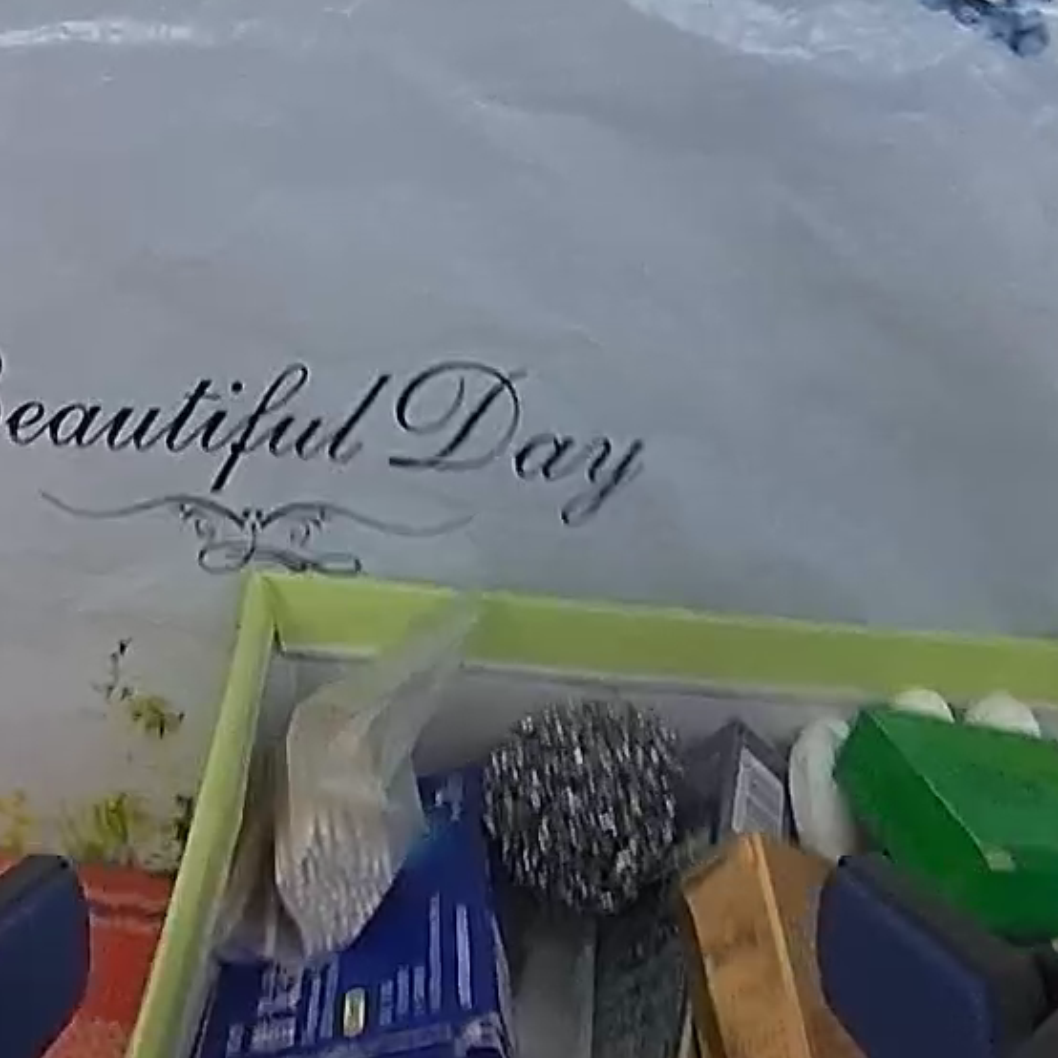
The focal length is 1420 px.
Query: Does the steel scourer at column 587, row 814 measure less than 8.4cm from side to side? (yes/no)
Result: yes
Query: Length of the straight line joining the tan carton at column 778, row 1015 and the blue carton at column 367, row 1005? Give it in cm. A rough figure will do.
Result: 7cm
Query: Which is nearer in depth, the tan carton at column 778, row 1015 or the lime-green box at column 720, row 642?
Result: the tan carton
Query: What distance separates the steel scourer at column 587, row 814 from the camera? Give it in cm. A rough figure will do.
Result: 29cm
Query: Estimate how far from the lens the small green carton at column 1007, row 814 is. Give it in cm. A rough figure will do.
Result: 27cm
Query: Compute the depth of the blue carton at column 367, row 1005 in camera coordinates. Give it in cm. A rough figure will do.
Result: 25cm
